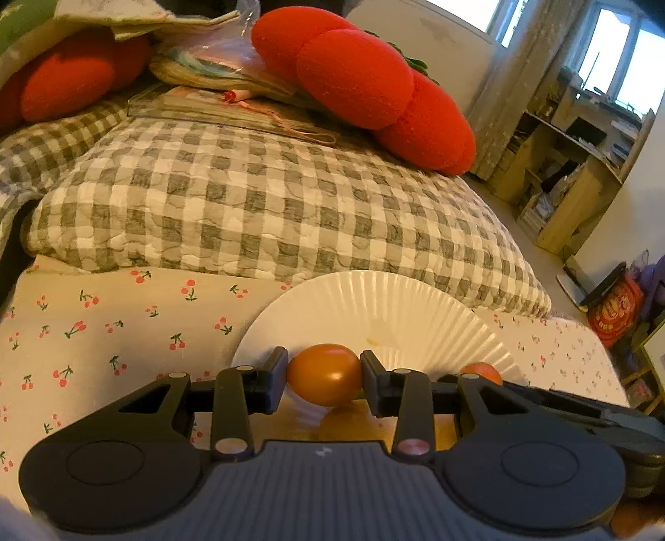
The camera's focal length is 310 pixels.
1. Figure out whether the spot at pixel [485, 198] or the spot at pixel [323, 292] is nearer the camera.
spot at pixel [323, 292]
2. Please identify which of the spot at pixel [213, 483] and the spot at pixel [441, 212] is nearest the camera.
spot at pixel [213, 483]
3. depth of the spot at pixel [456, 336]
In cm, please. No need to be exact. Number only.
22
4. How far from the camera would you say the spot at pixel [529, 234] is in cm? No need to be exact. Number only.
161
5. At what distance from the camera does the spot at pixel [321, 277] appear in cm? No need to be exact. Number only.
21
